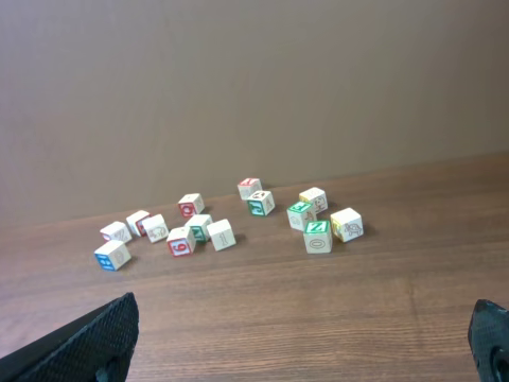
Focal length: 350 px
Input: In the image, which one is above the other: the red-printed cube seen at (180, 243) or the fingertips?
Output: the red-printed cube seen at (180, 243)
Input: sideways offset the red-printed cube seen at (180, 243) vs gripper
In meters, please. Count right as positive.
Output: -0.177
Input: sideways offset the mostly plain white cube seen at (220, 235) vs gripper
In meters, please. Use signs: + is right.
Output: -0.119
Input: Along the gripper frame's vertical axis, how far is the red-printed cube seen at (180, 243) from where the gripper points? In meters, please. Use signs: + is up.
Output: -0.199
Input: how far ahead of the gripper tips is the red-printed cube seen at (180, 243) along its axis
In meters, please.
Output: 0.338
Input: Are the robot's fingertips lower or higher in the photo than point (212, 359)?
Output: higher
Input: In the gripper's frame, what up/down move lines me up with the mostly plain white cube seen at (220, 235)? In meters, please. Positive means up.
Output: -0.184
